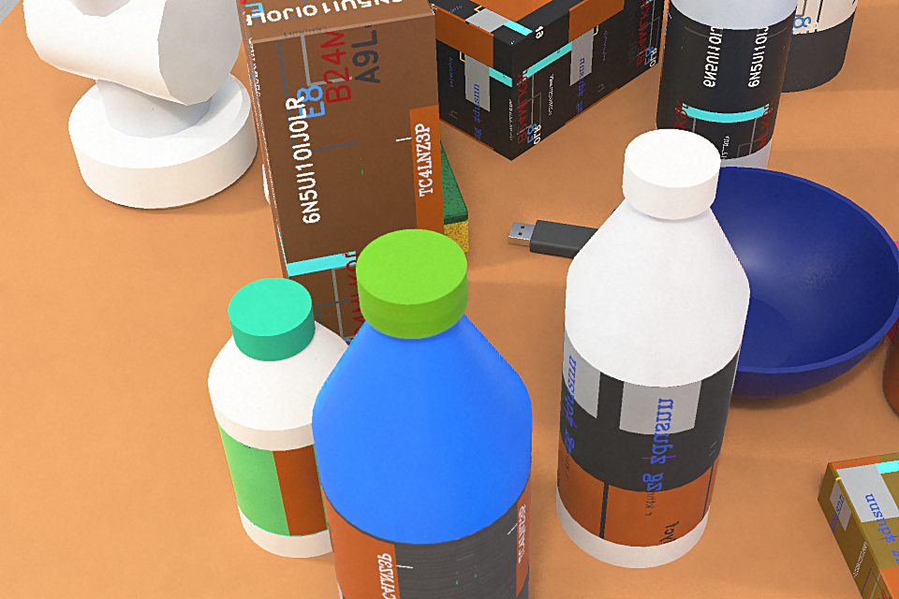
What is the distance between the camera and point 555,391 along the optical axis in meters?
0.570

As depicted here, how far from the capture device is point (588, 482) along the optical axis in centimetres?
47.6

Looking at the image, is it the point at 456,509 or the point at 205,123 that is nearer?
the point at 456,509

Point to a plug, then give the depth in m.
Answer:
[552,238], 0.633 m

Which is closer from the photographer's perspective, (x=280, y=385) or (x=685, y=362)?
(x=685, y=362)

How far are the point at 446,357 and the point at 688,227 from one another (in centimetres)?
10.4

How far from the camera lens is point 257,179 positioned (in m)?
0.688

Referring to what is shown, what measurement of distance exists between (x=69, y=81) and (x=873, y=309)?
0.488 meters

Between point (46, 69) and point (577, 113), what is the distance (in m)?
0.330

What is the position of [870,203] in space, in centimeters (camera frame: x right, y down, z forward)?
(22.2, -5.1, 65.8)

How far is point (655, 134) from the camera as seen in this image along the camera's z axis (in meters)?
0.405

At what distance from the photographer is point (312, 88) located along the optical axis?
452 millimetres

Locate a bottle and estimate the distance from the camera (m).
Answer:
[274,414], 0.452 m

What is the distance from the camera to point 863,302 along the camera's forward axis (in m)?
0.569

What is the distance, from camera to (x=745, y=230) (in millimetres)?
612

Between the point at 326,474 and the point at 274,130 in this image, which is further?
the point at 274,130

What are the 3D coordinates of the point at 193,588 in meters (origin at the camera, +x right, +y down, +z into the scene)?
(-0.103, 0.116, 0.501)

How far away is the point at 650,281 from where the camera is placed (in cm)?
40.6

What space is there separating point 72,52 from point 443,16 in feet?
0.632
